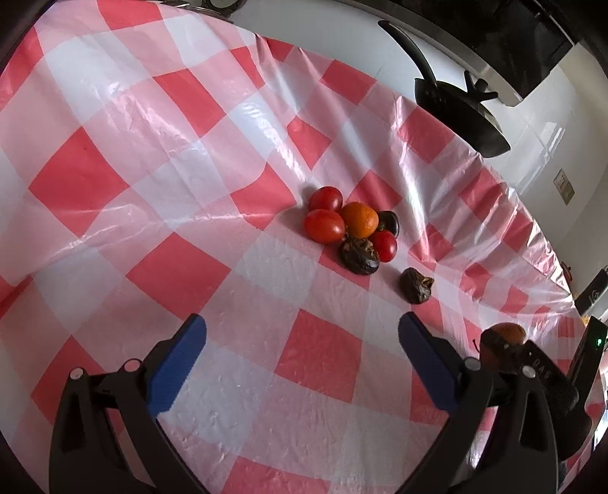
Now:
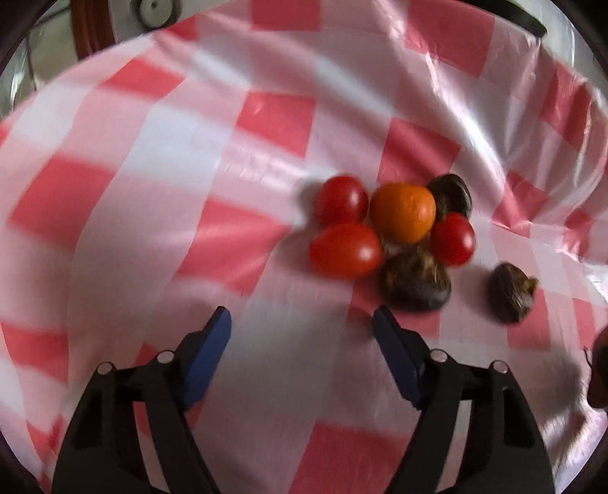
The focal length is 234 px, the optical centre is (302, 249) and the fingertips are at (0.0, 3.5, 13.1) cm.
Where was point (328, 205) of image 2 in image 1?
[321, 200]
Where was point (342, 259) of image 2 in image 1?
[322, 228]
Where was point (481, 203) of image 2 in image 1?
[404, 237]
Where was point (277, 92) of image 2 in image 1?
[312, 125]
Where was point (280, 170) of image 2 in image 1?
[298, 171]
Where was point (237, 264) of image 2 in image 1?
[255, 210]
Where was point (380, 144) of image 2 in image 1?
[356, 181]
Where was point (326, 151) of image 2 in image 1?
[324, 173]
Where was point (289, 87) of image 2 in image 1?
[320, 127]
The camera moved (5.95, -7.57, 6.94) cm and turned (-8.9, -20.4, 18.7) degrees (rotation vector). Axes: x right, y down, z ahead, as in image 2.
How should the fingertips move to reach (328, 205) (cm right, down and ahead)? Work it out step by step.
Match in image 1: (321, 200)
Lens distortion: small
Without the rotation = (321, 200) rotated by (8.9, 20.4, -18.7) degrees = (387, 136)
Disparity in y = 136 - 205 = -69 px
Pixels from centre = 136 - 249 = -113 px
Depth = (focal length * move down - pixels from centre * move ahead) / disparity = (234 * (-7.57) - (-113) * 6.94) / (-69) = (-1771.38 - (-784.22)) / (-69) = -987.16 / (-69) = 14.3 cm
Right of the camera = (x - centre x) * depth / focal length = (328 - 302) * 14.3 / 234 = 1.6 cm
Down from the camera = (y - centre y) * depth / focal length = (205 - 249) * 14.3 / 234 = -2.7 cm
From the fingertips = (right, down, depth) - fingertips = (1.6, -2.7, 14.3) - (0.0, 3.5, 13.1) = (1.6, -6.2, 1.2) cm
Between the fingers? no
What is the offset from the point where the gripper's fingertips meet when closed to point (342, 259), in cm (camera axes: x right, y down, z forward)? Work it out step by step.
Match in image 1: (322, 228)
Lens distortion: small
Without the rotation = (322, 228) rotated by (8.9, 20.4, -18.7) degrees = (397, 166)
Disparity in y = 166 - 259 = -93 px
Pixels from centre = 166 - 249 = -83 px
Depth = (focal length * move down - pixels from centre * move ahead) / disparity = (234 * (-7.57) - (-83) * 6.94) / (-93) = (-1771.38 - (-576.02)) / (-93) = -1195.36 / (-93) = 12.9 cm
Right of the camera = (x - centre x) * depth / focal length = (342 - 302) * 12.9 / 234 = 2.2 cm
Down from the camera = (y - centre y) * depth / focal length = (259 - 249) * 12.9 / 234 = 0.6 cm
From the fingertips = (right, down, depth) - fingertips = (2.2, 0.6, 12.9) - (0.0, 3.5, 13.1) = (2.2, -2.9, -0.2) cm
Between the fingers? no
